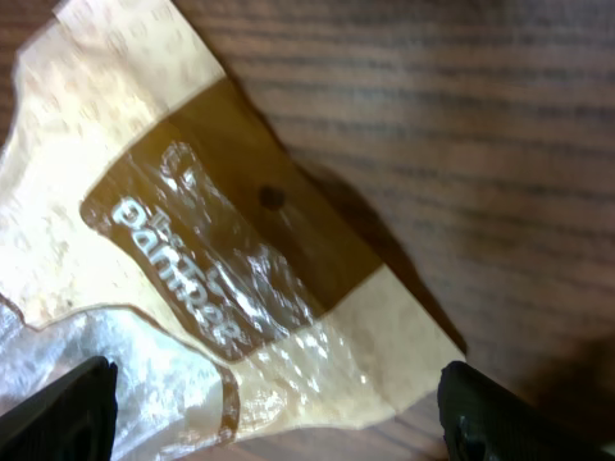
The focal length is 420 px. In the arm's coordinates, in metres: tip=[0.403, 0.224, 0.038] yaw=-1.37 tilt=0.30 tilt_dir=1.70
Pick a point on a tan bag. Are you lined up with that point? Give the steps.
Tan bag: pixel (204, 258)
Spot straight below the gripper: (316, 315)
Offset right in the picture: about -0.033 m
Offset up in the picture: about 0.015 m
Picture right, in the arm's axes = (cos(yaw), sin(yaw)) = (cos(-1.37), sin(-1.37)) = (0.199, -0.980)
Picture up, in the arm's axes = (-sin(yaw), cos(yaw)) = (0.980, 0.199)
Move = offset right * picture right + offset up * picture up = -0.033 * (0.199, -0.980) + 0.015 * (0.980, 0.199) = (0.008, 0.035) m
Goal = tip + move = (0.403, 0.224) + (0.008, 0.035) = (0.411, 0.259) m
Length of the move = sqrt(0.008^2 + 0.035^2) = 0.036 m
Lined up (within 0.02 m)? 0.036 >= 0.02, so no
